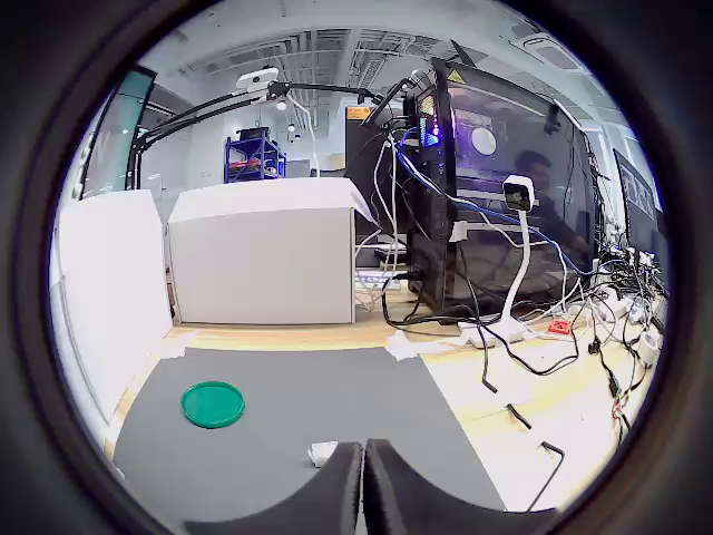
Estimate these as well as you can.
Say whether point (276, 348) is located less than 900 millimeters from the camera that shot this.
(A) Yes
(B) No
A

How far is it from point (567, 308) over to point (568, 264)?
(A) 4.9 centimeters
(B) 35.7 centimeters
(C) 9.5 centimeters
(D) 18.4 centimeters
C

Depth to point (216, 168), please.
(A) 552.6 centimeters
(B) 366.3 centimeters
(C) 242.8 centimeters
B

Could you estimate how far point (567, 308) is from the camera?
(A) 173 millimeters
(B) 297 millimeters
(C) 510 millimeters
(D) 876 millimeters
C

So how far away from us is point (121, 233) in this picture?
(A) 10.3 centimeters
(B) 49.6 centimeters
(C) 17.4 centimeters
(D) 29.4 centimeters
D

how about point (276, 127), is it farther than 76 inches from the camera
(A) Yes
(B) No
A

